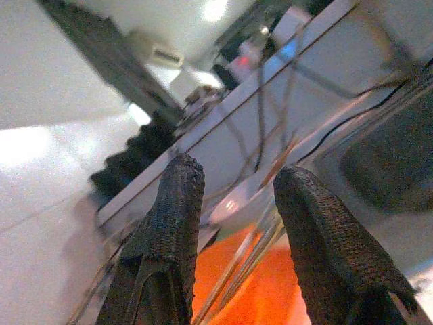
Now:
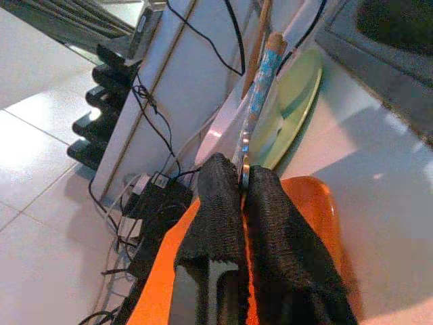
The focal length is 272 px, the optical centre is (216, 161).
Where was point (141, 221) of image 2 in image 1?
hidden
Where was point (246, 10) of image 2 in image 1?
[270, 126]
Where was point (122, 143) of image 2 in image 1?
[143, 186]
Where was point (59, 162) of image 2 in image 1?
[78, 183]
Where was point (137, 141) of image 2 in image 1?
[154, 188]
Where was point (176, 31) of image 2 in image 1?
[216, 123]
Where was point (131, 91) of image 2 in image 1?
[168, 150]
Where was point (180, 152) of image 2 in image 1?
hidden
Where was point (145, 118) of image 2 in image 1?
hidden
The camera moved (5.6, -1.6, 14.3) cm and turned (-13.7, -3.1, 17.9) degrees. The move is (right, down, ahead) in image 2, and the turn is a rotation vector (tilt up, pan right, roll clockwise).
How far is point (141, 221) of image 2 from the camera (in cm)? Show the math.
Same point in image 1: hidden, so can't triangulate
Depth ≈ 58.9 cm
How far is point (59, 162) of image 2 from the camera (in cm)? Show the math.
Same point in image 1: (78, 183)
Lens distortion: small
Without the rotation = (78, 183) rotated by (13.7, 3.1, -17.9) degrees = (100, 157)
Parallax in x = 100 − 59 = 41 px
Pixels from centre = 100 − 216 = -116 px
Depth = (focal length × move right − pixels from centre × move ahead) / parallax = (272 × 5.6 − (-116) × 14.3) / 41 = (1523.2 − (-1658.8)) / 41 = 3182 / 41 = 77.6 cm
